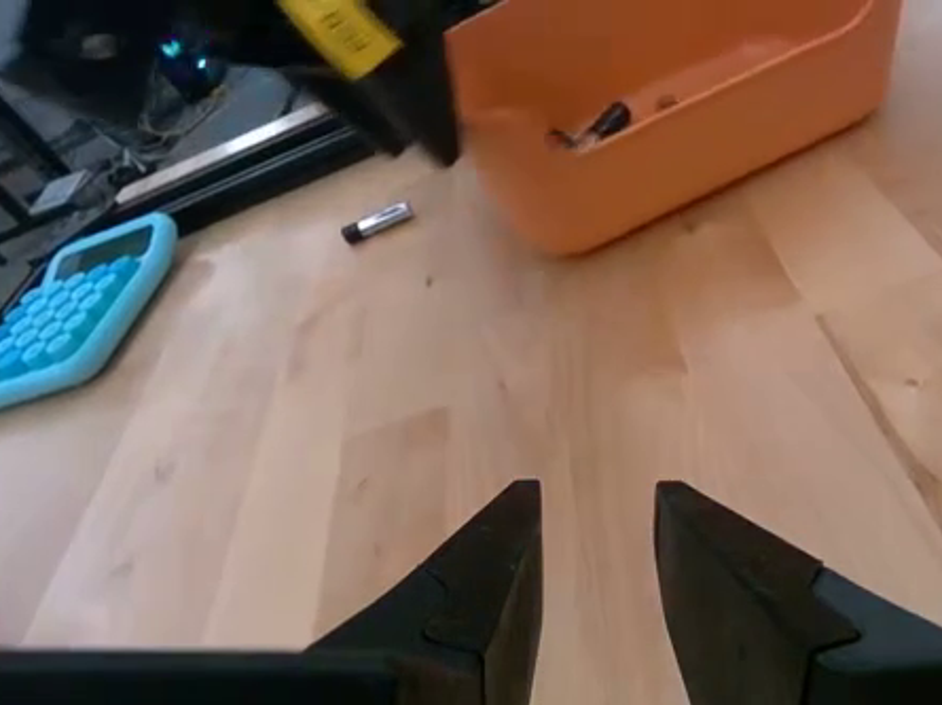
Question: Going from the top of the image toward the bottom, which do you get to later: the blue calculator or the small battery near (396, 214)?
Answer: The blue calculator

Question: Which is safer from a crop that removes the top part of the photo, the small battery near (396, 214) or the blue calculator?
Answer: The blue calculator

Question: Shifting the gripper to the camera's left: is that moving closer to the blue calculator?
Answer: Yes

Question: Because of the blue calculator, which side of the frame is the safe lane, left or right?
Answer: Right

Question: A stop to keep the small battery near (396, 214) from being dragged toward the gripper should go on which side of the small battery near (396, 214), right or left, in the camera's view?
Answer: Right

